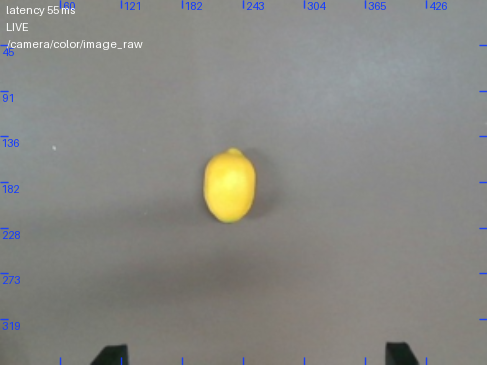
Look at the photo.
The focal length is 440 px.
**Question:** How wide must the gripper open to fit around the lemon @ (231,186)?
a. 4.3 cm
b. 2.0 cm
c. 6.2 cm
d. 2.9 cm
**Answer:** c

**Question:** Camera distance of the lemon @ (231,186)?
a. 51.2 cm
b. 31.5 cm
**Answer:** a

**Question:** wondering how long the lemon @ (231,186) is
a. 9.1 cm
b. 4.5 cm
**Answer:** a

